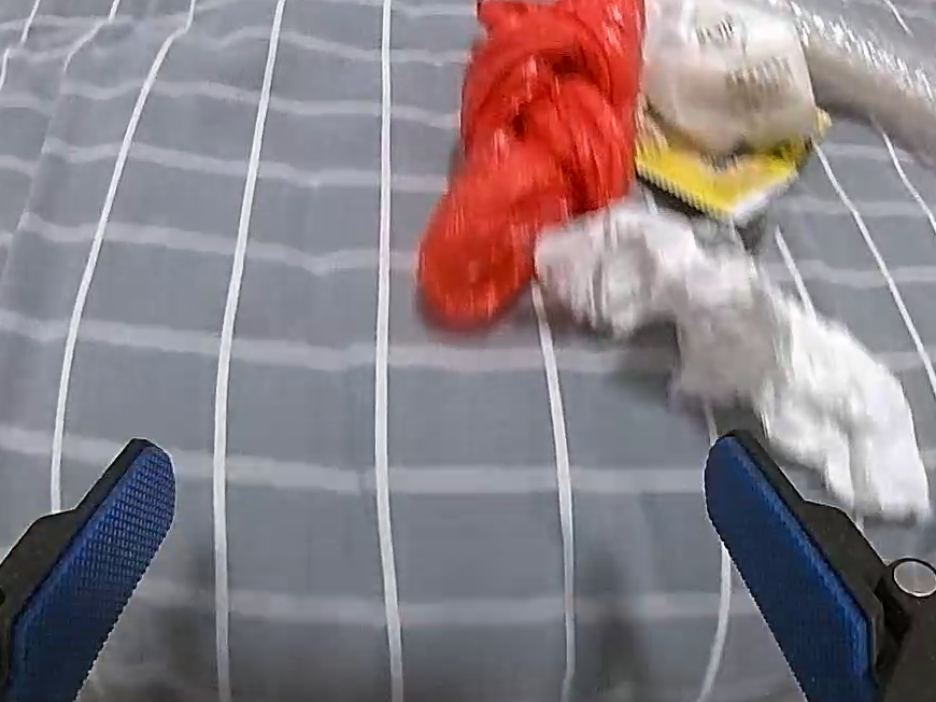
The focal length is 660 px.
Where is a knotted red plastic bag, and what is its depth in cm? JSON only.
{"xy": [552, 72], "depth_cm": 20.2}
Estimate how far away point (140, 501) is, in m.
0.10
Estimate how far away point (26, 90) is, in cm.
24.9
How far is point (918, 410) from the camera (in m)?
0.18
